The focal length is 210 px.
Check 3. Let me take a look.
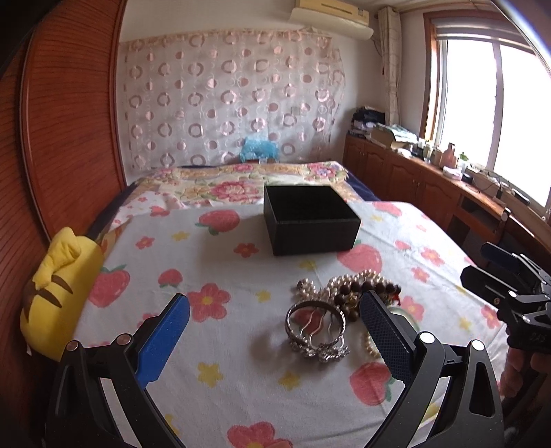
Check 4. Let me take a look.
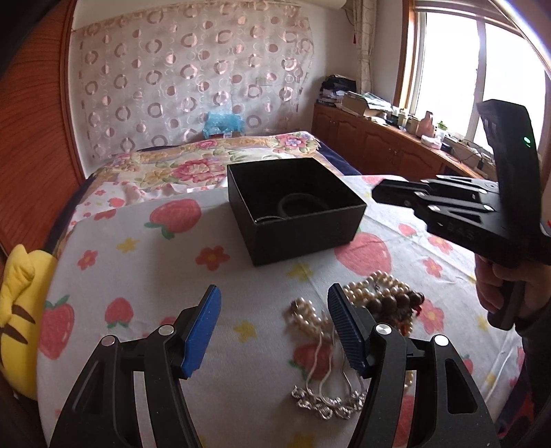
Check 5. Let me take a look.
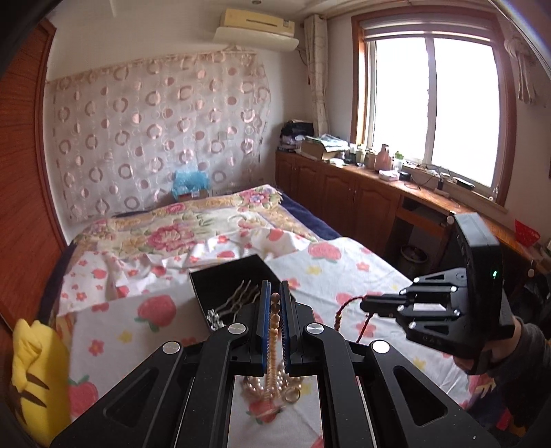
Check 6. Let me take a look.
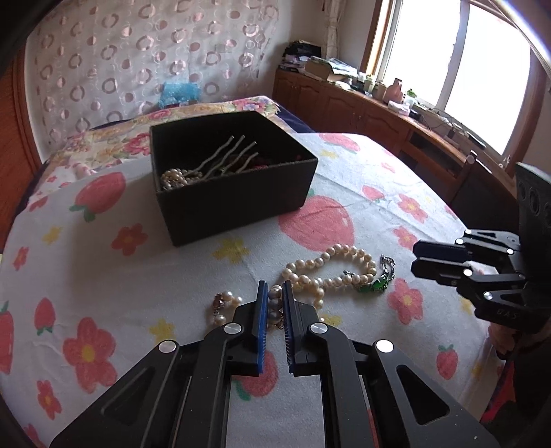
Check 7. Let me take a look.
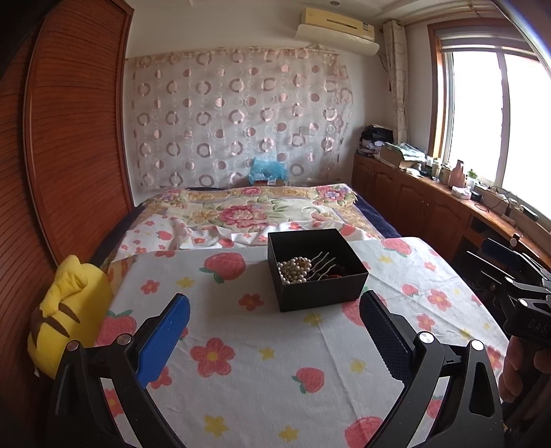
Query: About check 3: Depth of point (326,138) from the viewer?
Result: The distance between the lens and point (326,138) is 2.08 metres.
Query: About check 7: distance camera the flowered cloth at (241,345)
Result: Along the camera's viewing axis, the flowered cloth at (241,345) is 0.24 metres out.
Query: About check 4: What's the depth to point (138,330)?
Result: From where the picture was taken, point (138,330) is about 0.15 metres away.
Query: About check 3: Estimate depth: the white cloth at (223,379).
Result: The estimated depth of the white cloth at (223,379) from the camera is 0.16 metres.
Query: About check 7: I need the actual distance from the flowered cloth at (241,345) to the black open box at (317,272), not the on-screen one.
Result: The direct distance between the flowered cloth at (241,345) and the black open box at (317,272) works out to 0.16 metres.
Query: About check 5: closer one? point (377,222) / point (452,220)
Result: In the comparison between point (377,222) and point (452,220), the closer to the camera is point (452,220).
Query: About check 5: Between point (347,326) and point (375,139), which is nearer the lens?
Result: Comparing point (375,139) with point (347,326), the nearer to the camera is point (347,326).
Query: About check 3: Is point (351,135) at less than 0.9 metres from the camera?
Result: no
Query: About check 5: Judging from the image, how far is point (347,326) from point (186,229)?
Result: The straight-line distance between point (347,326) and point (186,229) is 1.04 metres.
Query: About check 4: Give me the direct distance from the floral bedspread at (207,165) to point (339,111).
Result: In the real scene, the floral bedspread at (207,165) and point (339,111) are separated by 1.41 metres, point to point.
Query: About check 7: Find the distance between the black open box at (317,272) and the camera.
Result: The estimated depth of the black open box at (317,272) from the camera is 0.32 metres.
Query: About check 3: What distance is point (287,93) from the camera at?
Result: The z-distance from the camera to point (287,93) is 1.78 metres.
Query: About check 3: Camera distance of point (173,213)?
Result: The z-distance from the camera to point (173,213) is 0.39 metres.
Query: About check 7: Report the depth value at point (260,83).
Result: In camera coordinates, point (260,83) has a depth of 1.66 metres.
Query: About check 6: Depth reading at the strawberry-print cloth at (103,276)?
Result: The strawberry-print cloth at (103,276) appears at a camera distance of 0.13 metres.
